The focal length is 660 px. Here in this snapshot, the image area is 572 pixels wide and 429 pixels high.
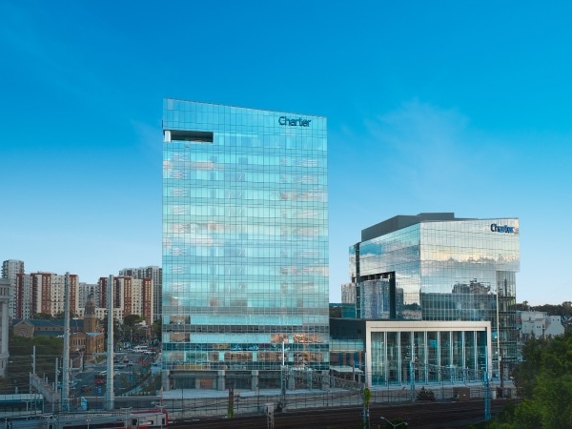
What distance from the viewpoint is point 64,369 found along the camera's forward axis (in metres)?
70.7

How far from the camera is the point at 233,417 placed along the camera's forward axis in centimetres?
7859

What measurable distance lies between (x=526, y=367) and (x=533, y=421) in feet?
87.4

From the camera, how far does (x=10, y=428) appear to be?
62.2m

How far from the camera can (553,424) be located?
137 ft

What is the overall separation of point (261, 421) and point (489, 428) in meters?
30.8

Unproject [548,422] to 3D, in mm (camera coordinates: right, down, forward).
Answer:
(16840, 13358, 41892)

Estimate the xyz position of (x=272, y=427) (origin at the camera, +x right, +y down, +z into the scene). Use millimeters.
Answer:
(-1370, 21243, 65732)

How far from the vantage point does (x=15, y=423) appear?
6572cm

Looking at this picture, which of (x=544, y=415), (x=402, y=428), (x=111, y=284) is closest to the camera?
(x=544, y=415)

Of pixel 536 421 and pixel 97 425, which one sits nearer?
pixel 536 421

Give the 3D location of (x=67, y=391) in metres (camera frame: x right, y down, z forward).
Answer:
(-24.18, 19.56, 73.42)

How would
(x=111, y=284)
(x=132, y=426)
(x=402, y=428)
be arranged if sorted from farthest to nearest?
(x=111, y=284)
(x=132, y=426)
(x=402, y=428)

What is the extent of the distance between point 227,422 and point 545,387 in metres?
40.2

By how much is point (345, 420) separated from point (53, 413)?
3112cm

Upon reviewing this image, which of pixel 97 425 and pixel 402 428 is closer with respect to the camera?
pixel 402 428

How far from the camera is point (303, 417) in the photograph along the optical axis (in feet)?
255

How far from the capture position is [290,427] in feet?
228

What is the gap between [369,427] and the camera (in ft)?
214

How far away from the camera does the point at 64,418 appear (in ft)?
215

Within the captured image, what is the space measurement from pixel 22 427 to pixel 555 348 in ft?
176

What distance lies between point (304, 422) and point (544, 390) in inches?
1376

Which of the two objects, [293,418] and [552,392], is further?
[293,418]
